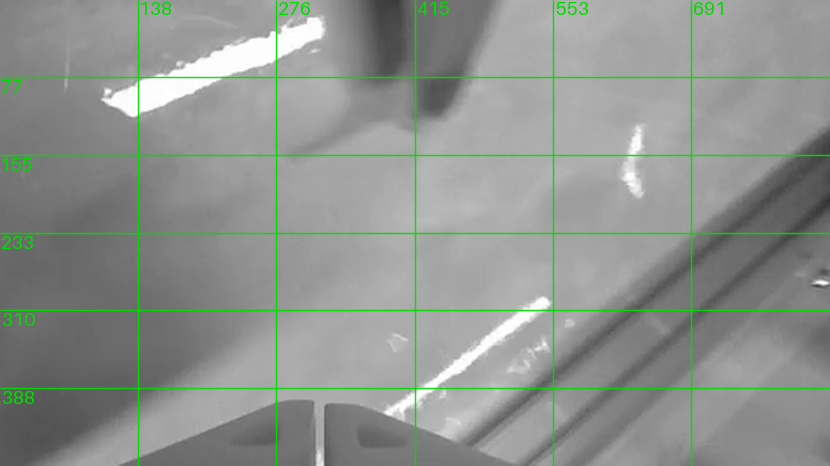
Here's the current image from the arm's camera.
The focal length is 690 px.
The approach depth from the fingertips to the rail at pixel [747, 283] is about 0.13 metres.
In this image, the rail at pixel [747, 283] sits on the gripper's right.
